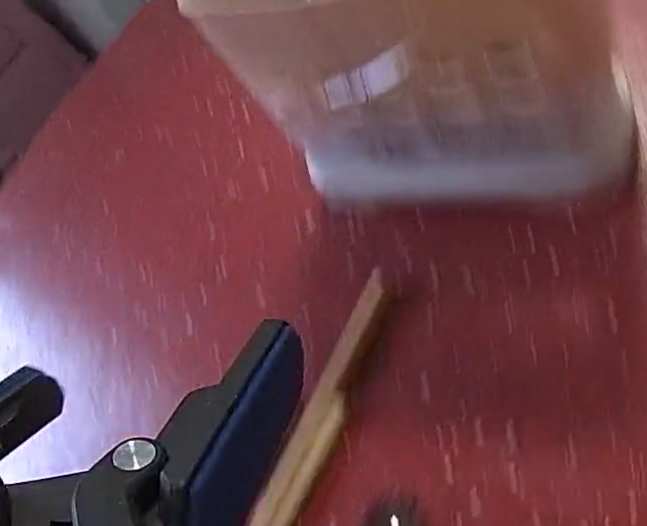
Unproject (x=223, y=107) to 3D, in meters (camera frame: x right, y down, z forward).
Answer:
(-0.073, -0.105, 0.420)

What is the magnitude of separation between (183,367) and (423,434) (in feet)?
0.444

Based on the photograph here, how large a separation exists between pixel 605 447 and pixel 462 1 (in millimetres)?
154

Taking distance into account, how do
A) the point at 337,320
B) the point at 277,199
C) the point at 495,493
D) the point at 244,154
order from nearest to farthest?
1. the point at 495,493
2. the point at 337,320
3. the point at 277,199
4. the point at 244,154

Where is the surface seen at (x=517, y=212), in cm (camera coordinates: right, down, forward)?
(8.3, -2.1, 25.6)

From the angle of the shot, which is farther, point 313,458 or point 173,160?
point 173,160

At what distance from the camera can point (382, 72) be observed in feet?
0.697

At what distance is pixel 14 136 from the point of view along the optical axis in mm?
1433

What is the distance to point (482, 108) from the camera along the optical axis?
0.694ft

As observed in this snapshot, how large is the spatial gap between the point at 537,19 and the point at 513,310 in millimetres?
114

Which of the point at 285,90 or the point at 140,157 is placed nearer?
the point at 285,90

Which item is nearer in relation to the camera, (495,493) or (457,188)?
(495,493)

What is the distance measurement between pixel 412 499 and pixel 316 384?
0.068 metres

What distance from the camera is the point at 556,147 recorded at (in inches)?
8.55

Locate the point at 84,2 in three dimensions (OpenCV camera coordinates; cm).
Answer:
(-56.5, -53.8, 122.3)

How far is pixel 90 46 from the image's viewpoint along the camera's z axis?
147.0cm

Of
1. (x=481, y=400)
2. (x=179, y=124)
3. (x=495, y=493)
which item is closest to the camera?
(x=495, y=493)

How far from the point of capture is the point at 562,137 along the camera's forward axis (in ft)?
0.694

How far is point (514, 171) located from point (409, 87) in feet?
0.185

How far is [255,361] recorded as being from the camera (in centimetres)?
10.7

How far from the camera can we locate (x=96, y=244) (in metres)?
0.410

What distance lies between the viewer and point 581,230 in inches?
9.24

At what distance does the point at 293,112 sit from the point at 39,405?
6.34 inches
